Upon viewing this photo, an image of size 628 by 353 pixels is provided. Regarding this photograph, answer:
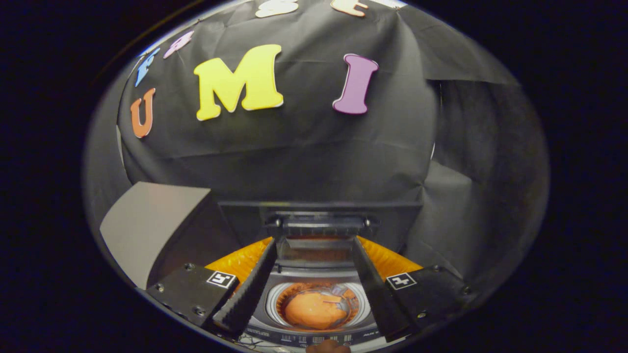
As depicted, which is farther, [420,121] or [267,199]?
[267,199]

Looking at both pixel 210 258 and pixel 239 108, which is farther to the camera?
pixel 239 108

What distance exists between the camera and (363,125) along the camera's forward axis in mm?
580

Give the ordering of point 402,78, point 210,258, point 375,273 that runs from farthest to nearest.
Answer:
point 402,78, point 210,258, point 375,273

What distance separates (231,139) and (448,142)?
841 millimetres

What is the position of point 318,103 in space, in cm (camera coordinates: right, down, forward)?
(-0.1, -31.3, 51.5)

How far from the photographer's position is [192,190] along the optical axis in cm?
25.5

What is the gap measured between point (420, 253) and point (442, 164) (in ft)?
1.491

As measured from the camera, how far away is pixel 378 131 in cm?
57.7

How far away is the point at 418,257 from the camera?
52.9 centimetres

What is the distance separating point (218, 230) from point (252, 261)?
0.892ft

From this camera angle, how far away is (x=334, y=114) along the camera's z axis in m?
0.550

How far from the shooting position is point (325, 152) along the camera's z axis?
0.646 m

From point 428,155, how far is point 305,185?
559 mm

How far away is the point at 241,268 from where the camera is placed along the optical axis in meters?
0.083

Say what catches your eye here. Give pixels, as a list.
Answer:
- orange clothes (314, 310)
- washing machine (314, 334)
- raised lid (318, 227)

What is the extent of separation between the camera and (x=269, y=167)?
0.657 m

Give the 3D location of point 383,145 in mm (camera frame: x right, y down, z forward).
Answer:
(265, -153, 595)
